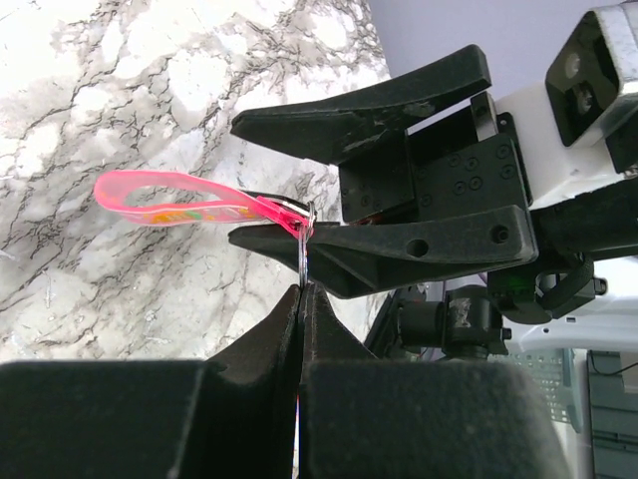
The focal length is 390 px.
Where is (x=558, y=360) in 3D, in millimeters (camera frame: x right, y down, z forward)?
(480, 235, 787)

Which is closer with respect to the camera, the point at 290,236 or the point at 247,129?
the point at 290,236

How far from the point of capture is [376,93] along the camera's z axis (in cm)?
18.9

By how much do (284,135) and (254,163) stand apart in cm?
15.6

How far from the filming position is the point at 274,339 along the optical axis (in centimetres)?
8.9

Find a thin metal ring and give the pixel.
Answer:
[304,261]

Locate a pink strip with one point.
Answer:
(179, 205)

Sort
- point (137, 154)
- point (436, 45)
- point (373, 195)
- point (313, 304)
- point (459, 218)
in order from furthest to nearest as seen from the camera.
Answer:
point (436, 45) → point (137, 154) → point (373, 195) → point (459, 218) → point (313, 304)

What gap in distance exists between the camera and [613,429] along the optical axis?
6.627ft

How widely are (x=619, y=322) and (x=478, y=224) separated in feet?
1.051

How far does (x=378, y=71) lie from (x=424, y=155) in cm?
42.2

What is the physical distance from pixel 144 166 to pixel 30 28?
9.1 cm

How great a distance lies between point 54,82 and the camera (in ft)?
0.718

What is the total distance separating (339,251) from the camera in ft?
0.607

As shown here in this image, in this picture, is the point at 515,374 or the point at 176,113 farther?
the point at 176,113

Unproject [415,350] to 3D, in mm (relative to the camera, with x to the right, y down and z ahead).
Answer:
(127, 145, 535)

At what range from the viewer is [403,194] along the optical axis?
0.673 feet

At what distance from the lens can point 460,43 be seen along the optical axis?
1.915 feet

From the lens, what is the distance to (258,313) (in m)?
0.336
